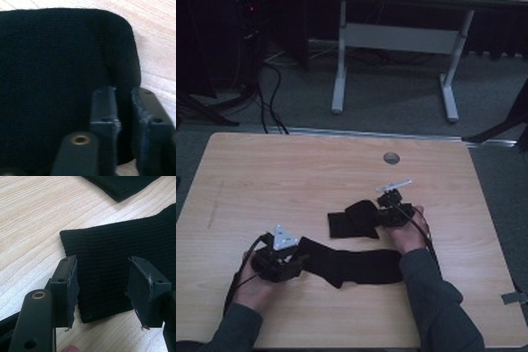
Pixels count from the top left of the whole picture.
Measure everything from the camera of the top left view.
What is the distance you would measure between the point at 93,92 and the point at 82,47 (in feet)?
0.076

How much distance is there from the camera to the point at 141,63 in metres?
0.117

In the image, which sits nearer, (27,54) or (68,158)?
(68,158)

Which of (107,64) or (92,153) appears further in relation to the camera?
(107,64)

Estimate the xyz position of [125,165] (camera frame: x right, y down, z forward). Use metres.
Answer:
(0.016, 0.034, 0.094)

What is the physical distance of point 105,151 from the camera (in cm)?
7.4

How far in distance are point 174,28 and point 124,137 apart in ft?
0.247

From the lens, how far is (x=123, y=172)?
0.329 feet

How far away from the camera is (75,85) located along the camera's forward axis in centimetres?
9.9

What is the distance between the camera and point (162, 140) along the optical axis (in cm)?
7.2

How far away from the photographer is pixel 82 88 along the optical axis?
3.86 inches

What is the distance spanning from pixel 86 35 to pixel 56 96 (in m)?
0.033

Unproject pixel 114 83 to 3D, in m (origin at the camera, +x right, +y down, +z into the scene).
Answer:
(0.012, -0.002, 0.099)

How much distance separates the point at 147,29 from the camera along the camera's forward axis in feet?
0.421

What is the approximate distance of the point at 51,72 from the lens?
0.100 metres

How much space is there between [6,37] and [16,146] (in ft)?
0.168
